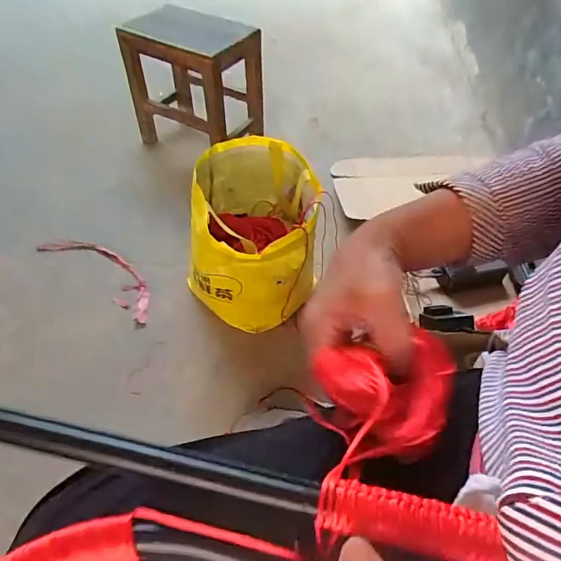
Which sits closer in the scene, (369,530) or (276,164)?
(369,530)

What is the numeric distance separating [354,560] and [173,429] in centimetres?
59.1

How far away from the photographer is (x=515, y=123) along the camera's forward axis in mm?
1047

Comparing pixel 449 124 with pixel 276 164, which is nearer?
pixel 276 164

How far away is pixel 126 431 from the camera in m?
0.701

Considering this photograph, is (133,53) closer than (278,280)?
No

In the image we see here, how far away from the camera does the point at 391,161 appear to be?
114.7 cm

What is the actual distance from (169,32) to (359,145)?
1.999ft

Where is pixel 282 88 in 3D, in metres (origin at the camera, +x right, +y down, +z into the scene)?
(0.004, -0.483, 1.125)

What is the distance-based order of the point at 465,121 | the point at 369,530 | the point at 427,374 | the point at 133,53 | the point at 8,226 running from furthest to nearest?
the point at 8,226 > the point at 465,121 > the point at 133,53 > the point at 427,374 > the point at 369,530

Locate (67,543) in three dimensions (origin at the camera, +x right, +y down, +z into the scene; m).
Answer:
(-0.097, 0.120, 0.204)

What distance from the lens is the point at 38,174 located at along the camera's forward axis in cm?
137.6

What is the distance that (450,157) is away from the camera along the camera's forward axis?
1.130m

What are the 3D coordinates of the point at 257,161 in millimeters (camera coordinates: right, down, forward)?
(-44, -221, 828)

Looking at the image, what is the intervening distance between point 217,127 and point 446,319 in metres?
0.695

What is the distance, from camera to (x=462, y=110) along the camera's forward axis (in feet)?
3.970

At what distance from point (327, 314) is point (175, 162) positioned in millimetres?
1019

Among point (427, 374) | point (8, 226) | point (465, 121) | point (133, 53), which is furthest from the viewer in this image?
point (8, 226)

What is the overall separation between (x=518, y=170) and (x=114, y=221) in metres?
1.163

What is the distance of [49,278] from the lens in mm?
909

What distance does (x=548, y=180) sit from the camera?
35.6 cm

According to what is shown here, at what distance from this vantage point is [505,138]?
108.1 centimetres

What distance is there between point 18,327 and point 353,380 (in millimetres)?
730
